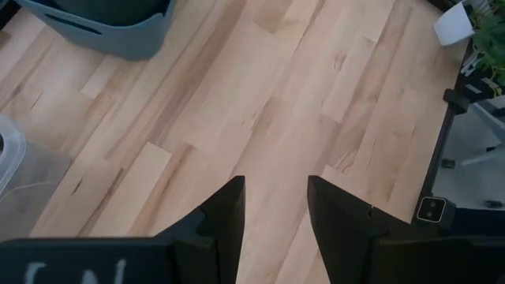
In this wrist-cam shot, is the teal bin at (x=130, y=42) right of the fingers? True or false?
False.
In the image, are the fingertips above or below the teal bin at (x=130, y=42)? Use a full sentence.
The fingertips appear below the teal bin at (x=130, y=42) in the image.
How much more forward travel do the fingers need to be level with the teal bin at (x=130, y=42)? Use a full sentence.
The approach depth from the fingertips to the teal bin at (x=130, y=42) is about 25.2 centimetres.
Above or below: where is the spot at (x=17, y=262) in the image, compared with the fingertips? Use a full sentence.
The spot at (x=17, y=262) appears below the fingertips in the image.
